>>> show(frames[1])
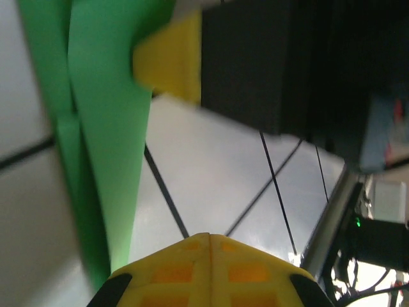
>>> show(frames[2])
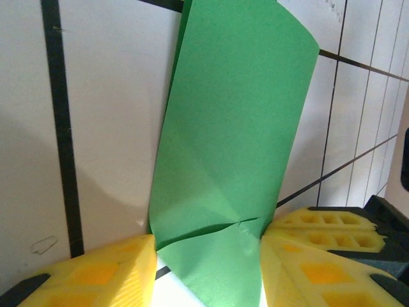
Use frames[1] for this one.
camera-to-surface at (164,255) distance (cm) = 7.4
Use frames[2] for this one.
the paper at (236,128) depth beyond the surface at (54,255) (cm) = 4.6
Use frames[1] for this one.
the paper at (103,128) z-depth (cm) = 10.6
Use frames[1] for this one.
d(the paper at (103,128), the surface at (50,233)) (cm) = 4.5
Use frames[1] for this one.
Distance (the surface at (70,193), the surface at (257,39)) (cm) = 8.9
